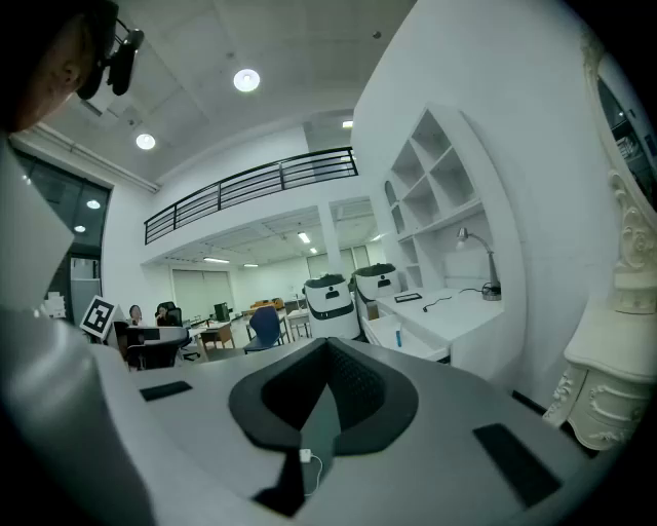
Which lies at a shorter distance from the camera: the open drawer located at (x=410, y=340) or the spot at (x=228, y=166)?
the open drawer located at (x=410, y=340)
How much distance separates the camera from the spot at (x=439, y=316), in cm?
65.7 centimetres
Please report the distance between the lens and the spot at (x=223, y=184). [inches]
114.7 inches
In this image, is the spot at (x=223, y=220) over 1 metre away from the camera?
yes
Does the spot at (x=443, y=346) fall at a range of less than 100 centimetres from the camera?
yes
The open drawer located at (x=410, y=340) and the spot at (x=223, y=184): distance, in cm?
419.2 centimetres
